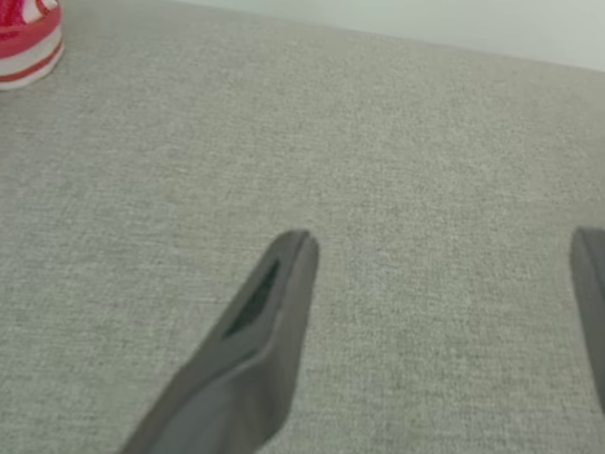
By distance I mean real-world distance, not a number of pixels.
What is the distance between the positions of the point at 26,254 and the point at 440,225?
0.435ft

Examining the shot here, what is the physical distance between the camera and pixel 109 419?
173 mm

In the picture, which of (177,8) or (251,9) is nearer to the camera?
(177,8)

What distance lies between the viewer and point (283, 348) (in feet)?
0.275

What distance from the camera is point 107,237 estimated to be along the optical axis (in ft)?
0.710

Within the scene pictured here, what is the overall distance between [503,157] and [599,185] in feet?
0.138

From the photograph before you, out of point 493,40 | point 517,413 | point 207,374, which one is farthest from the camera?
point 493,40

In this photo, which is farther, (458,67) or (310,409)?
(458,67)

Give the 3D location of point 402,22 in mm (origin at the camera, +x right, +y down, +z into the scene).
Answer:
(88, -182, 548)

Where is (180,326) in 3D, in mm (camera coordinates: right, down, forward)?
(-33, 28, 192)

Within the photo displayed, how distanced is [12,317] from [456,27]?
18.15 inches

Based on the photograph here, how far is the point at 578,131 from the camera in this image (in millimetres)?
288

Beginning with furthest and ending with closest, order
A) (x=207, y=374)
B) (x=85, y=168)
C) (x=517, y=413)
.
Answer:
(x=85, y=168)
(x=517, y=413)
(x=207, y=374)

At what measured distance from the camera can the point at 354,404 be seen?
176mm

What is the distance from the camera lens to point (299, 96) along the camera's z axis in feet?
0.963

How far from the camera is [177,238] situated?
217mm

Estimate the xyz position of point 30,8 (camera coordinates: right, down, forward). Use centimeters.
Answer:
(-10.9, -8.9, 27.0)

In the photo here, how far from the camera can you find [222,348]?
0.266 feet

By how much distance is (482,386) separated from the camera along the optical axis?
0.180 m

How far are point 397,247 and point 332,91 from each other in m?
0.108

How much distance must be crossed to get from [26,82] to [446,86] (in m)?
0.189

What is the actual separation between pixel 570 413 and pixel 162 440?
141 mm

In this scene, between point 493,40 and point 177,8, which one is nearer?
point 177,8
